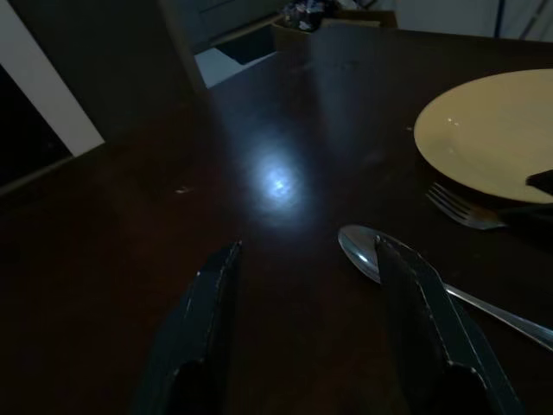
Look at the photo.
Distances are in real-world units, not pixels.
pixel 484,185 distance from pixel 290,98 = 0.320 m
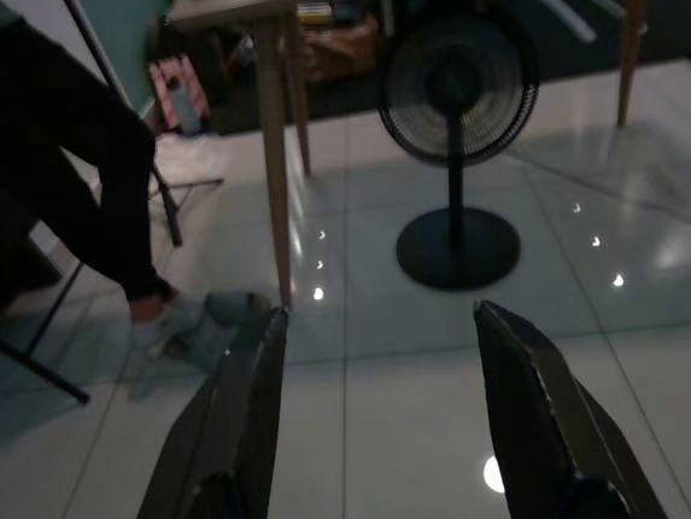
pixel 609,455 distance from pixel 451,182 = 1.120 m
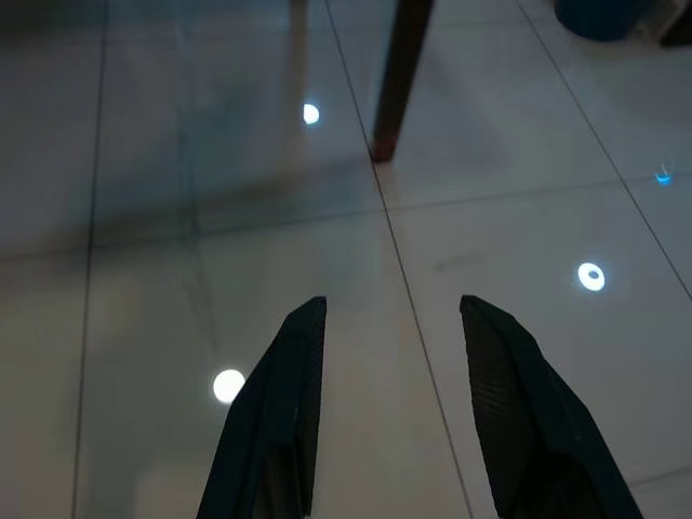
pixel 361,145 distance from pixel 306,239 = 0.258 m
